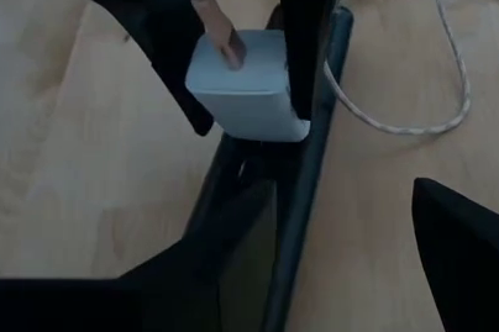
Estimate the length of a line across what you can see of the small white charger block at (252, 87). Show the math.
Actual size ≈ 3.7 cm
Edge pixels: (193, 94), (288, 84)
Size in the image = √((288 - 193)² + (94 - 84)²) = 96 px
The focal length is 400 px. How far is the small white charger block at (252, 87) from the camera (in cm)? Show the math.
Distance from the camera = focal length × actual size / size in the image = 400 × 3.7 / 96 = 15.4 cm
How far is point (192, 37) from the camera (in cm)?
15.5
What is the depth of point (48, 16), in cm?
29.1
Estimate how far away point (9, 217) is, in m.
0.200
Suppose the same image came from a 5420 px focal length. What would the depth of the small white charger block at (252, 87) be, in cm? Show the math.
Distance from the camera = focal length × actual size / size in the image = 5420 × 3.7 / 96 = 208.9 cm
